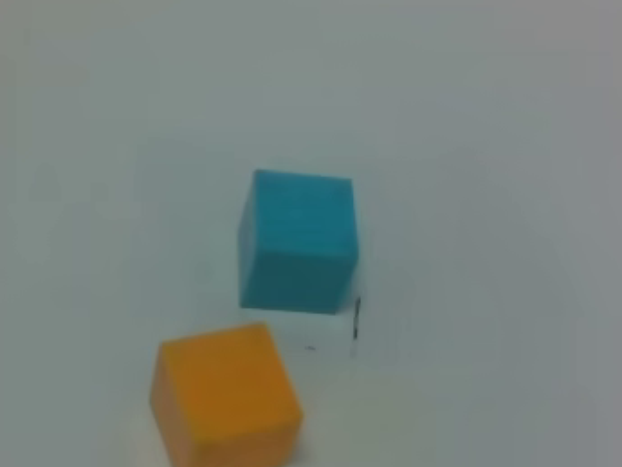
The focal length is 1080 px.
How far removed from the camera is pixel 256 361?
1.238ft

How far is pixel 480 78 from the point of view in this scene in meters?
0.571

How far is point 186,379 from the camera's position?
0.366m

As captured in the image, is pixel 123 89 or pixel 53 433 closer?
pixel 53 433

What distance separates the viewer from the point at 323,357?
17.02 inches

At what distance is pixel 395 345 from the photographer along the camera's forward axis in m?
0.444

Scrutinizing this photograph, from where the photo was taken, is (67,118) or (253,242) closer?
(253,242)

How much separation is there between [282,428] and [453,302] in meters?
0.126

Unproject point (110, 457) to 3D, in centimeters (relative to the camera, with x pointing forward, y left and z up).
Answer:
(38.3, 7.2, -8.0)

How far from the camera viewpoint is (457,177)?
20.39 inches

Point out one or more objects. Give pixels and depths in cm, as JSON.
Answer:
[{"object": "orange cube", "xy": [224, 406], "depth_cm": 36.3}, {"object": "blue cube", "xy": [296, 238], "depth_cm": 41.7}]

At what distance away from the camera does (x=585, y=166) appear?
21.34 inches

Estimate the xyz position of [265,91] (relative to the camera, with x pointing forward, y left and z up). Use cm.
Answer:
(53.1, 2.2, 6.9)

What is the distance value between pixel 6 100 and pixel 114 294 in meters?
0.123

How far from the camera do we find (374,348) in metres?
0.440

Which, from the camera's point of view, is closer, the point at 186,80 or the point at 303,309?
the point at 303,309

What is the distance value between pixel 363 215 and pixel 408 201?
25 millimetres

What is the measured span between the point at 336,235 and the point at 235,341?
2.63 inches
